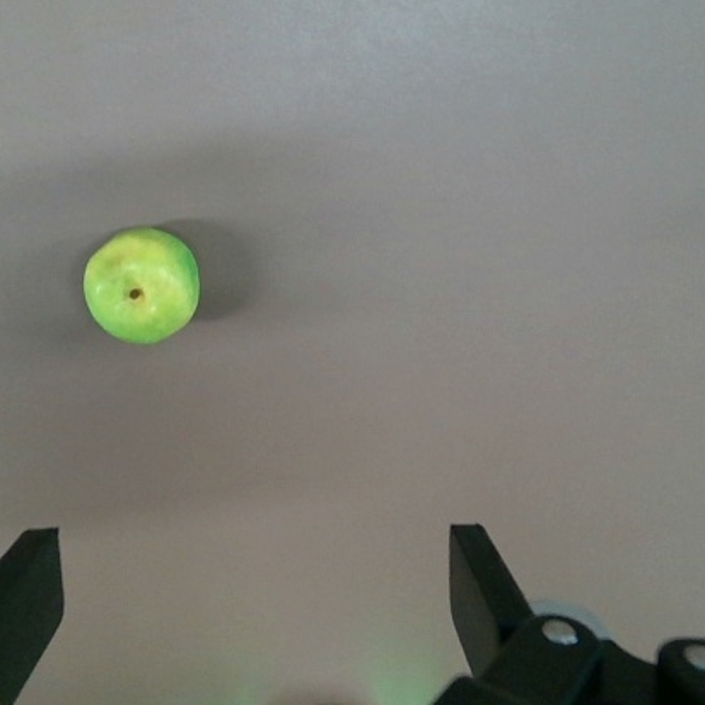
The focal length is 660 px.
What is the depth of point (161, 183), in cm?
49.2
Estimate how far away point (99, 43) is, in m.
0.460
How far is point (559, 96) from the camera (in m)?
0.476
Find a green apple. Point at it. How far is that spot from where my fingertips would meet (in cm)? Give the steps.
Where the fingertips would meet: pixel (255, 538), depth ≈ 16.4 cm
Green apple: pixel (142, 282), depth ≈ 44.6 cm
Ahead = object depth − fingertip depth = 44.6 − 16.4 = 28.2 cm
Right of the fingertips ≈ -9.5 cm
Down from the fingertips ≈ -7.0 cm
Distance = √(ahead² + right² + down²) = √(28.2² + (-9.5)² + (-7.0)²) = 30.6 cm
